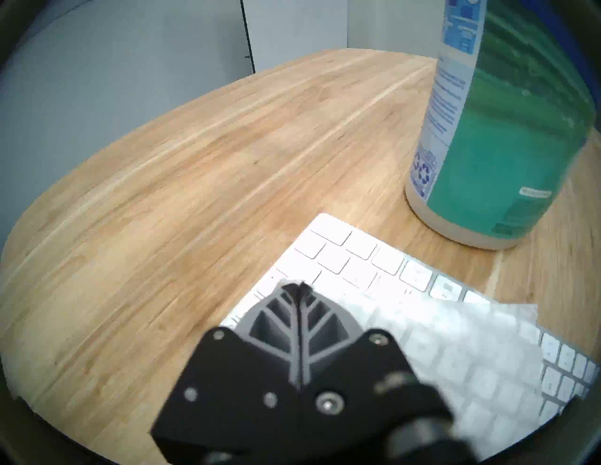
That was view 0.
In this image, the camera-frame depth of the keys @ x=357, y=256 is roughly 145 millimetres.
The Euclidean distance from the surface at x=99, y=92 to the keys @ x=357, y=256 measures 1648 millimetres.
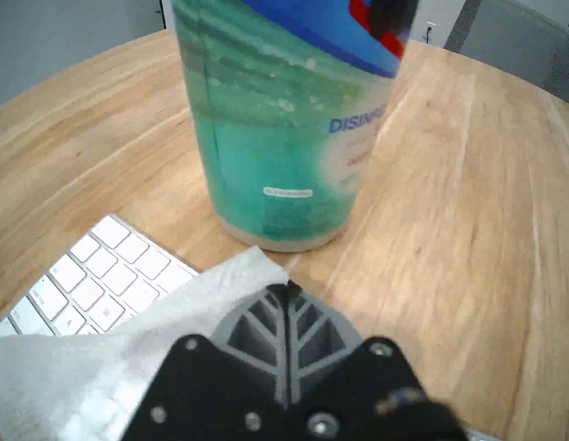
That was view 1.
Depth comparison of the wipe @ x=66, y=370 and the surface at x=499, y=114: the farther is the surface at x=499, y=114.
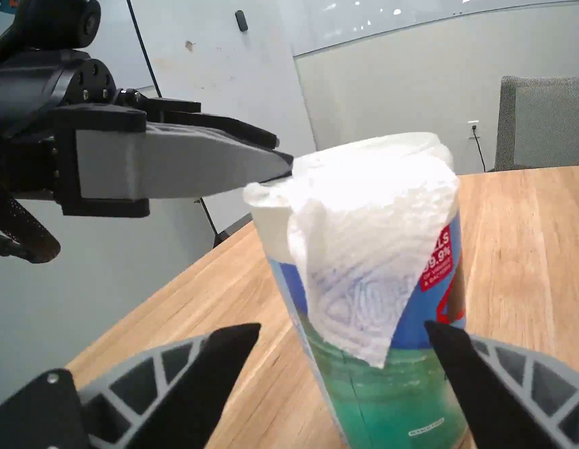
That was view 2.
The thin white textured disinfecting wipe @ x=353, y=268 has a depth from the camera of 116 millimetres.
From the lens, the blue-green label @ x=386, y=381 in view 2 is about 156 millimetres away.
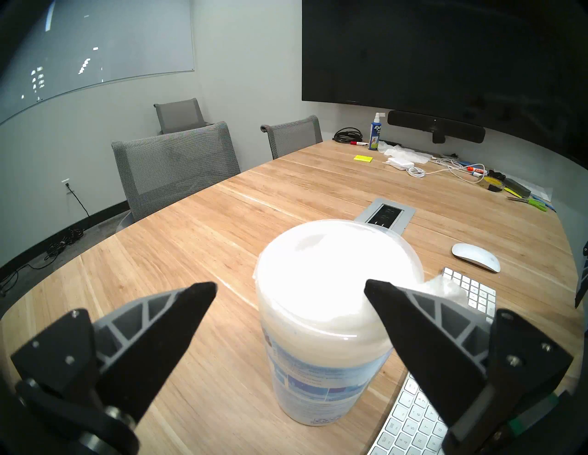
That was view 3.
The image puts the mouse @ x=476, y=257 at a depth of 432 millimetres.
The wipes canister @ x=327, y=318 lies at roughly 115 millimetres from the camera.
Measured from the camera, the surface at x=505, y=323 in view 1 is 153 millimetres away.
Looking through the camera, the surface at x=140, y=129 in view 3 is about 1863 millimetres away.
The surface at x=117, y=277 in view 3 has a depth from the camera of 409 millimetres.
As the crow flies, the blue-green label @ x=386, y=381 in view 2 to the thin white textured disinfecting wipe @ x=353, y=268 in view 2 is 80 millimetres.
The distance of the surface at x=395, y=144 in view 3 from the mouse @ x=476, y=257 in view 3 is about 968 millimetres.
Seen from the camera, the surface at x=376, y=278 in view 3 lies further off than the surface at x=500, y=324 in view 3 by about 72 millimetres.
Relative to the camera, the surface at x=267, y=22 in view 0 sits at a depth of 1341 millimetres.
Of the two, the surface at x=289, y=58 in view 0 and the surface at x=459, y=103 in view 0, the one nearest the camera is the surface at x=459, y=103 in view 0.
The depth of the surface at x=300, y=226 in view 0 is 178 millimetres.
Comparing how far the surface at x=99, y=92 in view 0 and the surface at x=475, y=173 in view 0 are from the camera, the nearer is the surface at x=475, y=173 in view 0.
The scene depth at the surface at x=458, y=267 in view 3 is 431 millimetres.
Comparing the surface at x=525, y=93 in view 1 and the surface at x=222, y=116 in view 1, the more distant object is the surface at x=525, y=93 in view 1.
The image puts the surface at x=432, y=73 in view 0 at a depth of 428 millimetres.
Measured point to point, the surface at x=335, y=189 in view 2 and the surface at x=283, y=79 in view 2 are 2486 millimetres apart.
